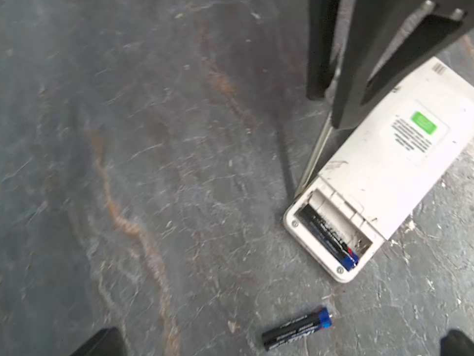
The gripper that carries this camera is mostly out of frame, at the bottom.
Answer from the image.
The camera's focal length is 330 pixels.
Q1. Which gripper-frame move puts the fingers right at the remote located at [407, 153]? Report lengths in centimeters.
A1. You'd move 8.0 cm to the right, 0.3 cm up and 11.8 cm forward.

